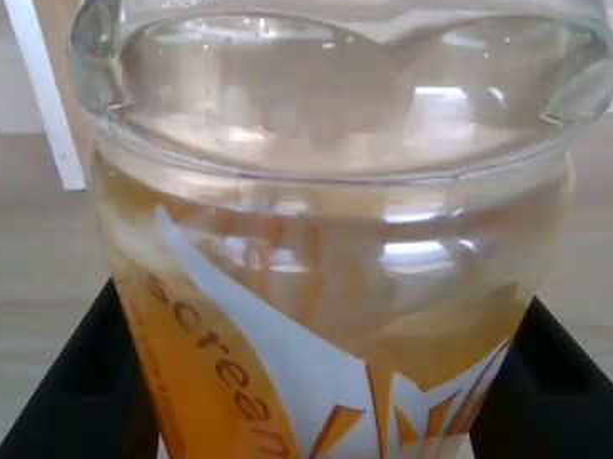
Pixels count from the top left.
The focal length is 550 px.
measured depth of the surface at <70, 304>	26 centimeters
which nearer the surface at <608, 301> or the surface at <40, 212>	the surface at <608, 301>
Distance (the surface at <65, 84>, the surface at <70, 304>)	16 centimeters
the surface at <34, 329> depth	25 centimeters
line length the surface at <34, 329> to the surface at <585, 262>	26 centimeters
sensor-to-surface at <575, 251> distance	28 centimeters
